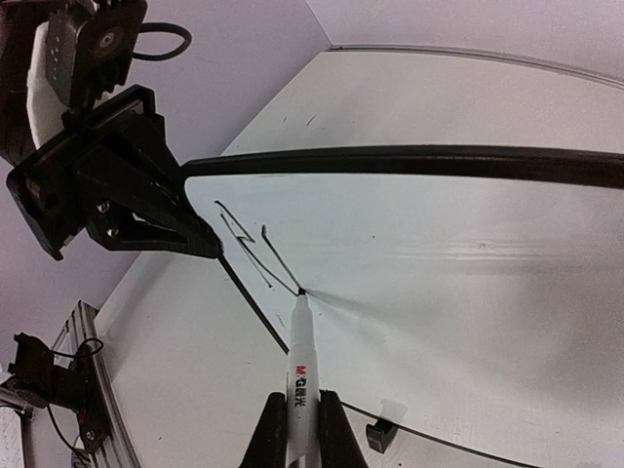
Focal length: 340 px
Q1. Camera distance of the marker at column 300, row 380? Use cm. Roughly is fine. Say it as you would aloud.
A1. Ten centimetres.

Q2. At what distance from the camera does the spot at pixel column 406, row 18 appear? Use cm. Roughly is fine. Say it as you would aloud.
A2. Forty-seven centimetres.

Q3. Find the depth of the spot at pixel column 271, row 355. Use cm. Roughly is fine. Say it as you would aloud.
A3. Thirty-two centimetres.

